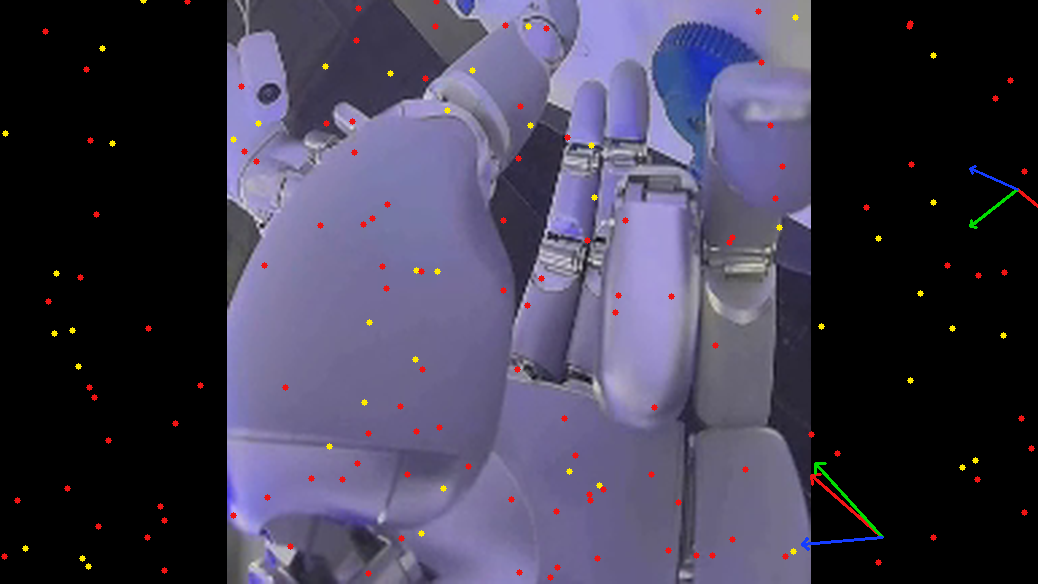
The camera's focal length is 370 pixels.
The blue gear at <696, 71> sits 11 cm from the camera.
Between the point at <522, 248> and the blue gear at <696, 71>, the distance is 88 cm.
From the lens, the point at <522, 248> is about 100 cm away.
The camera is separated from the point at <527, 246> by 99 cm.
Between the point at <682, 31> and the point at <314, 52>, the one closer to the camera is the point at <682, 31>.
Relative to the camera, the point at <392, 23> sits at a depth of 100 cm.
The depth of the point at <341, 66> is 99 cm.
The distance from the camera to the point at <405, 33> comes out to 104 cm.
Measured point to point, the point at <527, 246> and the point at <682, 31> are 88 cm apart.
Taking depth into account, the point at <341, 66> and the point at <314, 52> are 10 cm apart.
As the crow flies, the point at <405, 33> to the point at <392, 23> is 6 cm.
